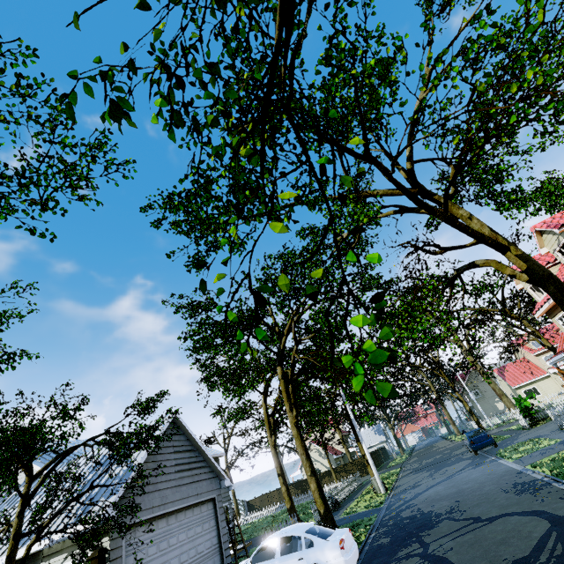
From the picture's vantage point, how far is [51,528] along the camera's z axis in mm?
9516

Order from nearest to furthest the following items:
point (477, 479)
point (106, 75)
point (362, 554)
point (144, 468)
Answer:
point (106, 75), point (362, 554), point (144, 468), point (477, 479)

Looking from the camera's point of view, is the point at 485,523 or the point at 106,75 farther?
the point at 485,523

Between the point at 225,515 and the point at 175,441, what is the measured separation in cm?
533

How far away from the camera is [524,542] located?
6.42 metres

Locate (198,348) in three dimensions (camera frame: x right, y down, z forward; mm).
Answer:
(-7983, 6378, 27031)

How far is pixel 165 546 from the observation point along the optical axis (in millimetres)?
10242

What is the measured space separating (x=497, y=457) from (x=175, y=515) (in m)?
18.2

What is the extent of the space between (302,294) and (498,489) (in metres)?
10.7

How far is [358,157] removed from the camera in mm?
7180

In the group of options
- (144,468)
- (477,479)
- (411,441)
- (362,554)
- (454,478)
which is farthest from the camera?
(411,441)

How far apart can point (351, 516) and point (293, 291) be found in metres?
14.1

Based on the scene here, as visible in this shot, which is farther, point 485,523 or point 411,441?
point 411,441

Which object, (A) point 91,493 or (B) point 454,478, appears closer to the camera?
(A) point 91,493

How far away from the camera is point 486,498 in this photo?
1047 centimetres

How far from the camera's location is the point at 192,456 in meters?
13.3

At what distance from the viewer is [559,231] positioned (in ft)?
46.8

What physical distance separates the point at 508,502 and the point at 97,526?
42.8 ft

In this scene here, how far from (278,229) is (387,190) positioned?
10.4 metres

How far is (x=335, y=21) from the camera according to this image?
26.2 feet

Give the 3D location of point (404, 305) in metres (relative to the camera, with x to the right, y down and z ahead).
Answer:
(4.57, 0.87, 10.48)

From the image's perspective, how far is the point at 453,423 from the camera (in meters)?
46.5

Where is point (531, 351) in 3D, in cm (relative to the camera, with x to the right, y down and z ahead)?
(3843, 1064, 4338)
